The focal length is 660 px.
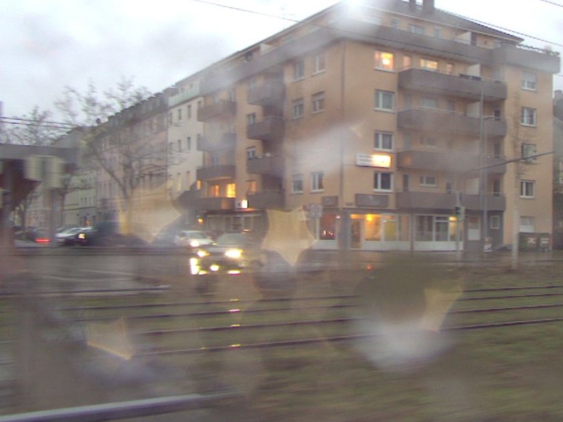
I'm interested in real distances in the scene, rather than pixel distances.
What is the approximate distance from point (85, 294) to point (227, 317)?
3818 millimetres

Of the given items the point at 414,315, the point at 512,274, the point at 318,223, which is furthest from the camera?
the point at 318,223

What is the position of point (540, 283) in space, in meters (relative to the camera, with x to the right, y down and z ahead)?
(6.78, 1.83, 17.07)

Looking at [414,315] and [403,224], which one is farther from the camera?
[403,224]

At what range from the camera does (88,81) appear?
3734 cm

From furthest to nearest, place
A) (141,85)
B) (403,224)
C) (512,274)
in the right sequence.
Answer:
(403,224) > (141,85) > (512,274)

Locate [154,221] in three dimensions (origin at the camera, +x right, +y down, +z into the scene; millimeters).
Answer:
(-14935, 1182, 77463)

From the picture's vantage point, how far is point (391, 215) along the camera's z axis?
47.1 metres

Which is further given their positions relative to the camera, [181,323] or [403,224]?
[403,224]

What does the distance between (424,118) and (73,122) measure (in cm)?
2354

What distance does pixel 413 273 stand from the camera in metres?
19.6

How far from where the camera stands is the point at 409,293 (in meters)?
14.3

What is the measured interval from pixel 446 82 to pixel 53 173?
3616 cm

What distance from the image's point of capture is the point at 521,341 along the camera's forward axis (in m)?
8.17

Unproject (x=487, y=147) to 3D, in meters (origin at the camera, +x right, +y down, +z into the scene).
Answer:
(16.21, -4.82, 51.51)

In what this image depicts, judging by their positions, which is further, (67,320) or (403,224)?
(403,224)

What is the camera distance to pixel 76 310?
10741 millimetres

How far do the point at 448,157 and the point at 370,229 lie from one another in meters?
7.68

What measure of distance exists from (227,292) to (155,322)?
15.3 feet

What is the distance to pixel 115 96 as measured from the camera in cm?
3823

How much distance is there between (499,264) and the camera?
23727mm

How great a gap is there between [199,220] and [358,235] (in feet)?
75.7

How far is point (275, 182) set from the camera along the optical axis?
5531 centimetres
